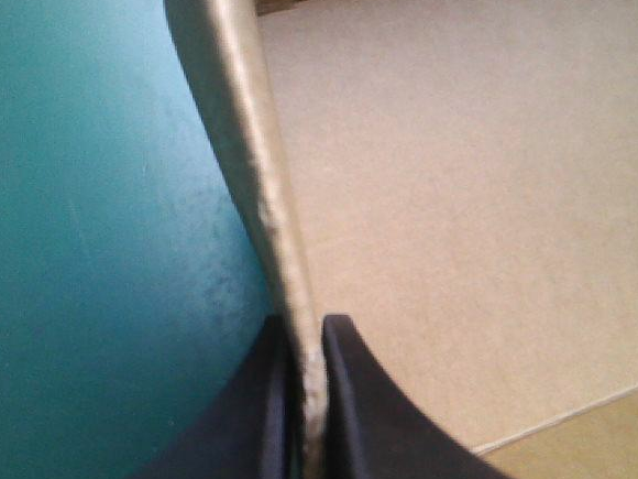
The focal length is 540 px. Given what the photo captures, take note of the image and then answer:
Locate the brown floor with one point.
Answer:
[451,195]

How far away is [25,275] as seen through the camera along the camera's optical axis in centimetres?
26.6

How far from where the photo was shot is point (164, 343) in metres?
0.269

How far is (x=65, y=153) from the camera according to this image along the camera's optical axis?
0.280 metres

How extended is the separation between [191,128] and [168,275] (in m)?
0.081

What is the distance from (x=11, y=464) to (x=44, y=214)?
0.117 m

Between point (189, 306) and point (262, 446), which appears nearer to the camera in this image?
point (262, 446)

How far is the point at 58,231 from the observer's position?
272 millimetres

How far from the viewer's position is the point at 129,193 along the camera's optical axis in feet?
0.919

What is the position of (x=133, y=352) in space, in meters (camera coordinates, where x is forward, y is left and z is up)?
(0.266, 0.090, -0.055)

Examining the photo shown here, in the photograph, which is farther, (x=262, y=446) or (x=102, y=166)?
(x=102, y=166)

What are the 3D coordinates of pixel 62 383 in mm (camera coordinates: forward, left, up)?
(259, 121, -68)

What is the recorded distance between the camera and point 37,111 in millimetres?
283

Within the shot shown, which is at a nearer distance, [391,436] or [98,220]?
[391,436]

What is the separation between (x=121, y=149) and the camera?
0.933 ft

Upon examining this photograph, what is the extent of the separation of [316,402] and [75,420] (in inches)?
8.00

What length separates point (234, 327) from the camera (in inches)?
10.81

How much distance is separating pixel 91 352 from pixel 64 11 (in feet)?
0.613

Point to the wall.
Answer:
(243, 140)
